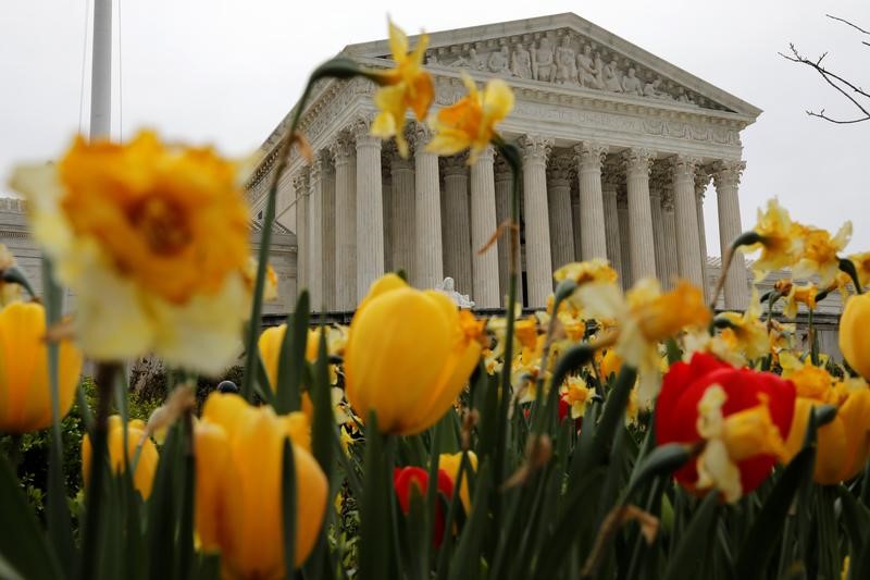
1. In the real world, how long is the yellow tulip at pixel (252, 486)? [cm]
6.6 centimetres.
2. Can I get the width of the yellow tulip at pixel (252, 486)? [cm]
4.6 centimetres.
3. Grasp planning: width of the yellow daffodil at pixel (147, 247)? [cm]
9.1 centimetres.
4. Where along the depth axis is the yellow tulip at pixel (252, 486), counting from the camera? [cm]
42.9 centimetres.
5. depth of the yellow daffodil at pixel (147, 247)
[cm]
41.5 centimetres.
